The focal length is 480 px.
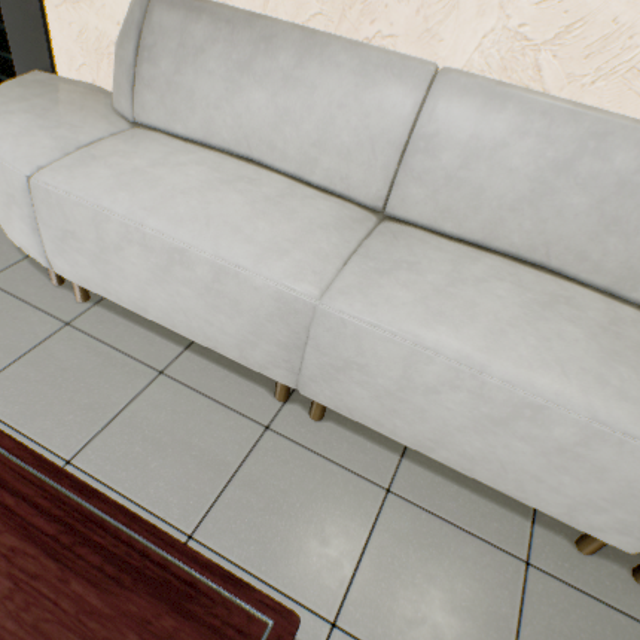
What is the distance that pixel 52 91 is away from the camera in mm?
2185

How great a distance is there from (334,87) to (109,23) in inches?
50.1

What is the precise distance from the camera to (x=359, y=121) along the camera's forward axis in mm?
1805

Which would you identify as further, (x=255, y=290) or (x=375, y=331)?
(x=255, y=290)

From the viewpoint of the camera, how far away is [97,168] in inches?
70.4

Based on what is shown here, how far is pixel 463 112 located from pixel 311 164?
22.2 inches

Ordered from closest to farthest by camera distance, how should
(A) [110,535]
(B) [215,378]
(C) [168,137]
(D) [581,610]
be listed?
(A) [110,535] < (D) [581,610] < (B) [215,378] < (C) [168,137]

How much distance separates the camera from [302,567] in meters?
1.43

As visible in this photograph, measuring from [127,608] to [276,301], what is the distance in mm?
965

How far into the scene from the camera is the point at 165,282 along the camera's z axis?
1.70 m

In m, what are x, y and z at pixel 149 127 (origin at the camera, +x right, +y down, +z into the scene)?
(-0.78, -0.87, 2.18)

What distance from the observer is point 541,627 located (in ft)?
4.75

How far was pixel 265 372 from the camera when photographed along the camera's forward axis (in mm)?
1783

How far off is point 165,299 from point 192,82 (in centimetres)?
91

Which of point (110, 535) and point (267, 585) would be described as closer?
point (110, 535)

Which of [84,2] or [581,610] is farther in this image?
[84,2]

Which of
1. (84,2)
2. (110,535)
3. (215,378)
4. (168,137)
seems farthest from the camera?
(84,2)

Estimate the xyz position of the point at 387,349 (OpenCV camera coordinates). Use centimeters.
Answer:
(20, 9, 146)

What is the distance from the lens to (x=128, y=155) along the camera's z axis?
6.19ft

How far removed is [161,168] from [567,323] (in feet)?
5.00

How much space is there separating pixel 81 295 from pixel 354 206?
4.15 ft

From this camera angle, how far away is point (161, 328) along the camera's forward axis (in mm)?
2089

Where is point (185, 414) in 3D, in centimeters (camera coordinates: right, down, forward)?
(-52, 37, 177)
